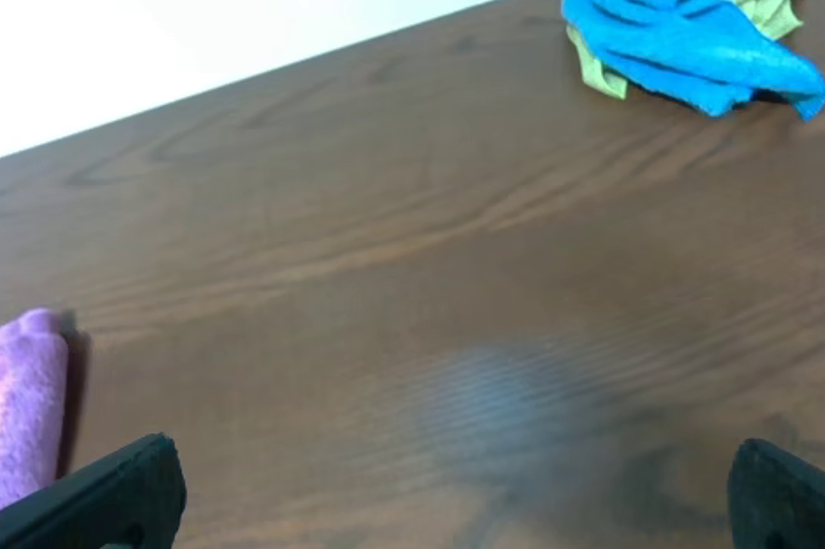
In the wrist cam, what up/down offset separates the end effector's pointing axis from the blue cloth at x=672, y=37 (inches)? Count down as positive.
-2.2

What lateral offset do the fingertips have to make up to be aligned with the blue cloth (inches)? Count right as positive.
+6.6

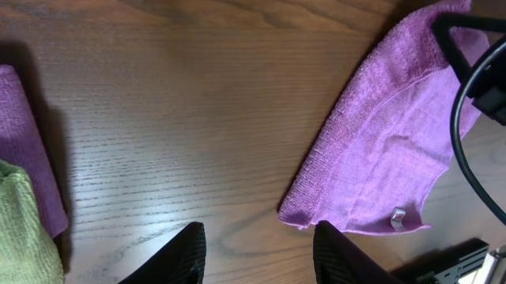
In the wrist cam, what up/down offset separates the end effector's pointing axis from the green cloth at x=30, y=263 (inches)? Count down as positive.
+2.7

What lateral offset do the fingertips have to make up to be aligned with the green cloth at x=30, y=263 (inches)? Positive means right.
-5.6

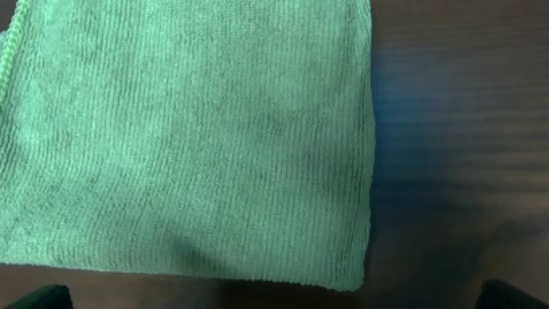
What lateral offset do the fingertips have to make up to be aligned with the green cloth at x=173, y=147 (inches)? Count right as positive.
-1.3

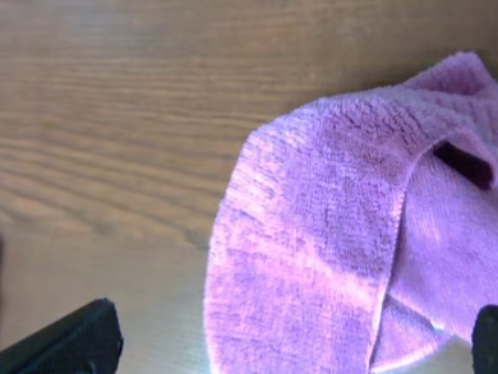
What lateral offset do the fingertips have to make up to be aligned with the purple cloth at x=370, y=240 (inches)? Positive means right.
+1.4

